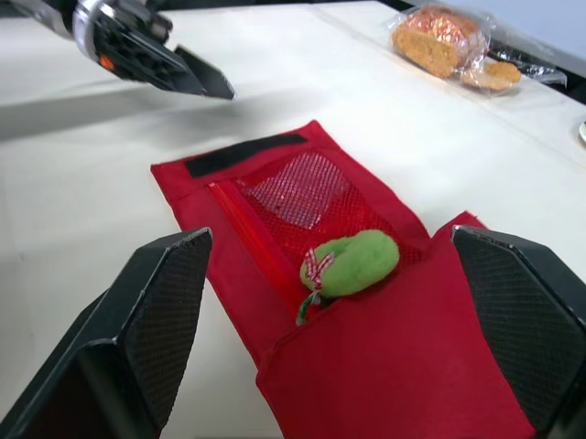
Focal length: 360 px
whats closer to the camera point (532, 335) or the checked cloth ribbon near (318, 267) Point (532, 335).
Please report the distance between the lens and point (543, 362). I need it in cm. About 6.5 cm.
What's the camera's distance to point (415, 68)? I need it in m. About 0.552 m.
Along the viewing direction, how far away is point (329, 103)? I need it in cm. About 43.5 cm.
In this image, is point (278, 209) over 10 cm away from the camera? Yes.
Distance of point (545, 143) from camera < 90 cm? Yes.
